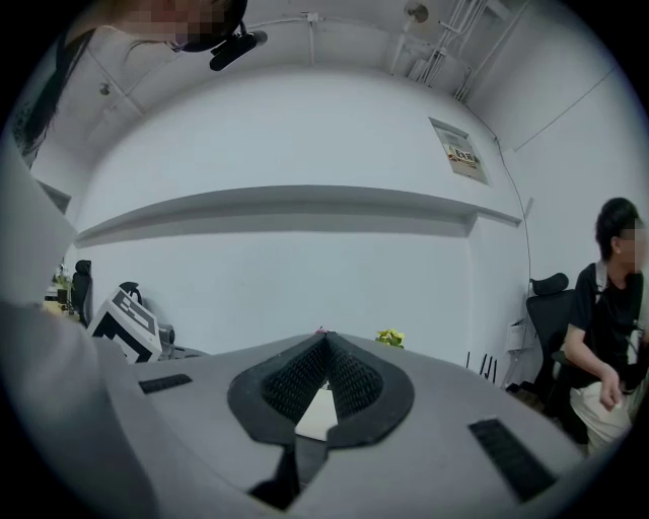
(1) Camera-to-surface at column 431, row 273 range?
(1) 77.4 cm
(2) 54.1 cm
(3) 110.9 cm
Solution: 1
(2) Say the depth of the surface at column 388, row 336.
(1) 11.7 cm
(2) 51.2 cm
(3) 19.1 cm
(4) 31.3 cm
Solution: 2
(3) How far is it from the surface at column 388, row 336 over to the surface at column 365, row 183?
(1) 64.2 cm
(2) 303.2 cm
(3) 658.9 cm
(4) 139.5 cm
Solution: 1
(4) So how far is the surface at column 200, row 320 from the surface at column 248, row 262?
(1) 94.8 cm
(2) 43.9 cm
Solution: 2
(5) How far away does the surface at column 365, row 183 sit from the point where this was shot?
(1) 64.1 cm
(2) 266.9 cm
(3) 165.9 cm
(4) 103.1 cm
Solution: 1
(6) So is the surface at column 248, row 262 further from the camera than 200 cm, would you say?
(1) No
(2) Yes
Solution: 1
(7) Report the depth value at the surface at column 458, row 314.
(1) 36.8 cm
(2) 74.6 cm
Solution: 2
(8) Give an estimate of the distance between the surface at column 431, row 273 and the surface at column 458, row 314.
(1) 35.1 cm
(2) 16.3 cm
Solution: 1
